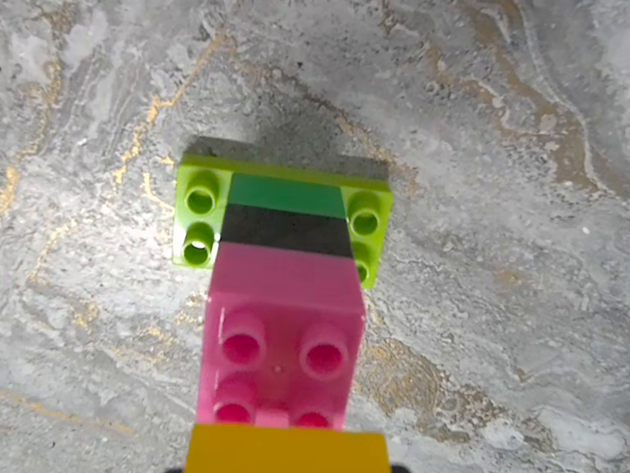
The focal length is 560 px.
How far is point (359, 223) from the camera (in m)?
0.17
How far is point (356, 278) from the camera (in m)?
0.12
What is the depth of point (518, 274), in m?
0.19
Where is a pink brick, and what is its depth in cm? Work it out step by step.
Location: (284, 311)
Edges: (205, 331), (358, 349)
Span in the image = sqrt((358 - 205)**2 + (349 - 331)**2) = 154 px
True span ~ 3.1 cm
Depth = focal length * true span / span in the image = 560 * 3.1 / 154 = 11.3 cm
